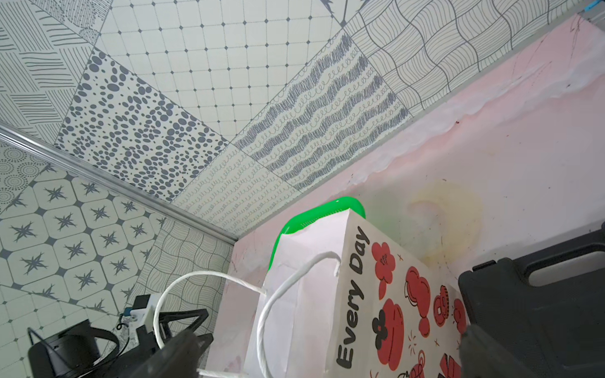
Need to know the nearer one: pixel (454, 300) or pixel (240, 21).
A) pixel (454, 300)
B) pixel (240, 21)

A) pixel (454, 300)

Straight-line distance, pixel (339, 360) to pixel (379, 134)?
A) 60 centimetres
B) 32 centimetres
C) 17 centimetres

A) 60 centimetres

Estimate the distance from the camera to pixel (379, 134).
A) 72 centimetres
B) 107 centimetres

A) 72 centimetres

